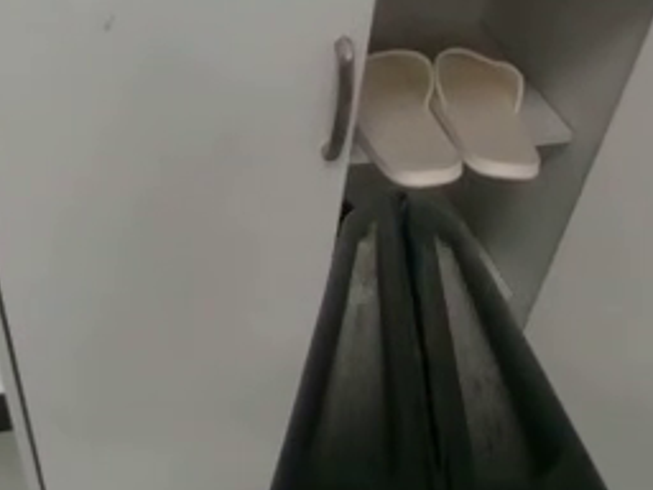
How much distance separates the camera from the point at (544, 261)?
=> approximately 83.0 centimeters
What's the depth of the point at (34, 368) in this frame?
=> approximately 63.5 centimeters
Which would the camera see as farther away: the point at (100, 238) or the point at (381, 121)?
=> the point at (381, 121)
